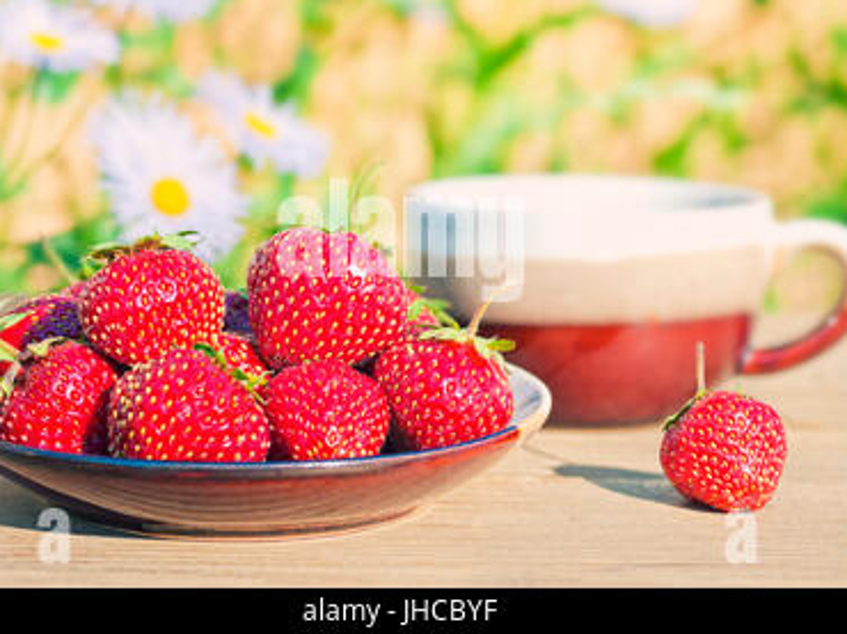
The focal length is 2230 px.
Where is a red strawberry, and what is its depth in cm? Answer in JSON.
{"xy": [186, 413], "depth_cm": 51.9}
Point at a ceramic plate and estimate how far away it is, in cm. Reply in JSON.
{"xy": [239, 481], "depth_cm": 50.2}
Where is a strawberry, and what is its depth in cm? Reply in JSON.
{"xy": [42, 390], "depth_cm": 53.9}
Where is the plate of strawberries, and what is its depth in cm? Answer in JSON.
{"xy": [239, 392], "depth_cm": 53.0}
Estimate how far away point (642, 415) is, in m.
0.656
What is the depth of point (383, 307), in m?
0.557
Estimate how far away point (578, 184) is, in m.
0.731
